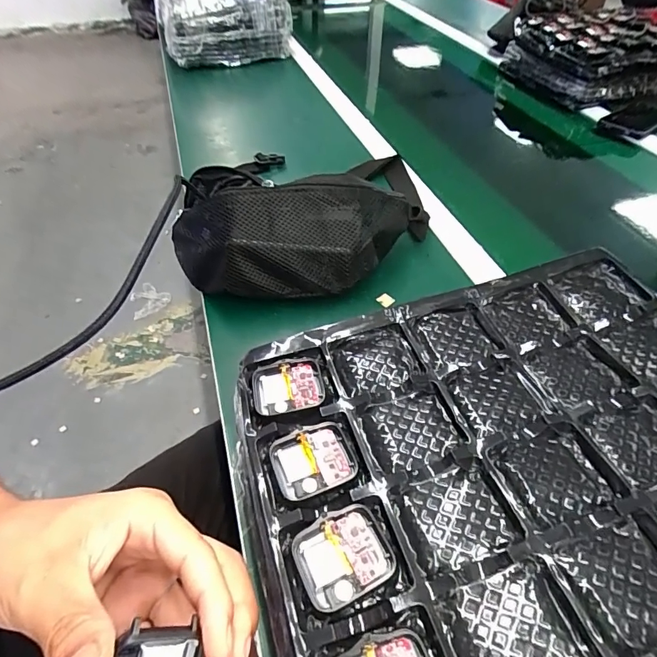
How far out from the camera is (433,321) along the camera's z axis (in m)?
0.292

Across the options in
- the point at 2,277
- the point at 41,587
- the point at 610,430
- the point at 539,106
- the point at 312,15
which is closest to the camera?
the point at 41,587

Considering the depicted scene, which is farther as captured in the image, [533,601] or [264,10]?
[264,10]

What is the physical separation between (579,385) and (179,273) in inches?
60.33

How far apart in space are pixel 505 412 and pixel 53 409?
51.64 inches

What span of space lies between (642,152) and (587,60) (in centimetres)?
21.0

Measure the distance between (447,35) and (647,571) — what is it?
4.141 feet

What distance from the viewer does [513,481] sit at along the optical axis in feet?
0.712

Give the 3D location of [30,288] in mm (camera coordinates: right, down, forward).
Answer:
(-1101, -147, 1569)

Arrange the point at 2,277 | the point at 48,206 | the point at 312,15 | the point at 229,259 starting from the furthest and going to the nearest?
the point at 48,206
the point at 2,277
the point at 312,15
the point at 229,259

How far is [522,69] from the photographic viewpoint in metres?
0.922

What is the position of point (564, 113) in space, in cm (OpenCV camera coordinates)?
(46.3, -42.2, 83.3)

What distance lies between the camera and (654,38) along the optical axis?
2.576 feet

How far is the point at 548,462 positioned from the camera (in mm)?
225

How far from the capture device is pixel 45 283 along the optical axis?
5.234ft

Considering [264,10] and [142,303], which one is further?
[142,303]

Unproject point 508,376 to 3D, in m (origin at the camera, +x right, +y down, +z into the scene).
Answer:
(0.112, 0.030, 0.264)

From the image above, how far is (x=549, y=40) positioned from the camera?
0.863 meters

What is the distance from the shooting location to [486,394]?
0.258m

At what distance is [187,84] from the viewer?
90.6 cm

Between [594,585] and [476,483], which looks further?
[476,483]

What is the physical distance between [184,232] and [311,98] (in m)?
0.536

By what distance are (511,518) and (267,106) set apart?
2.939 ft
